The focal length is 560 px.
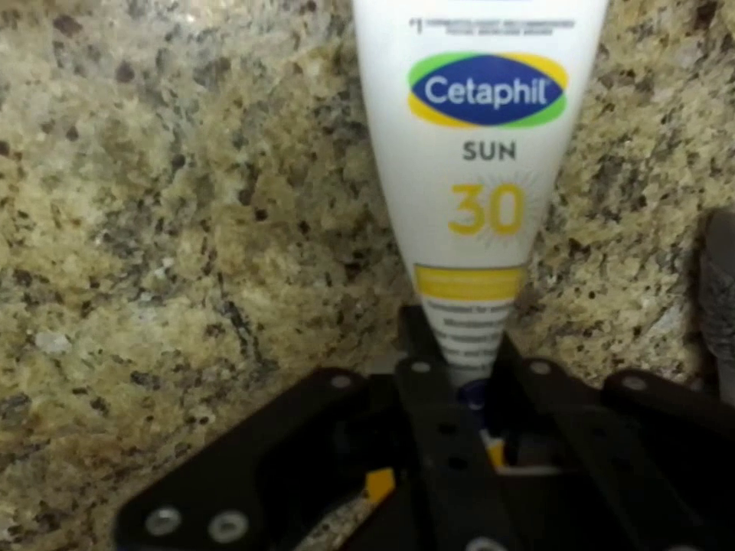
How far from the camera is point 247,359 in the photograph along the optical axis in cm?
21.5

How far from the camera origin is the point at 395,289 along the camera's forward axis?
0.22 m

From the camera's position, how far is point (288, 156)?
0.633 feet

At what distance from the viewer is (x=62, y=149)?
17.7cm

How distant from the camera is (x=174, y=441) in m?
0.22

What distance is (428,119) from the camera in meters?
0.13

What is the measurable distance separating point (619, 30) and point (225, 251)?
163 mm

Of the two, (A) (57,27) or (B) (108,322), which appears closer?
(A) (57,27)

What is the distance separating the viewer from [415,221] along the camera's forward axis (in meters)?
0.14

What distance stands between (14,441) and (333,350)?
124 mm

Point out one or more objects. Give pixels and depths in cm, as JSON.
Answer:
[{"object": "white tube", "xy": [488, 164], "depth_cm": 13.2}]

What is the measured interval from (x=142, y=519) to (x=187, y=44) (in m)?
0.14

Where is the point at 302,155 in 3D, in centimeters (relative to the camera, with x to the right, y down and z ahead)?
(-2.2, -4.2, 19.4)

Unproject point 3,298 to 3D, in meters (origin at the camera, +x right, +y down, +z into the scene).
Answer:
(-0.124, 0.008, 0.188)

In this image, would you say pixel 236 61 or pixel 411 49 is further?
pixel 236 61

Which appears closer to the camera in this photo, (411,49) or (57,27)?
(411,49)

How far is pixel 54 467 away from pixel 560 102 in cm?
21.7

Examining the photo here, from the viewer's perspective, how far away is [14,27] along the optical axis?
16.4cm
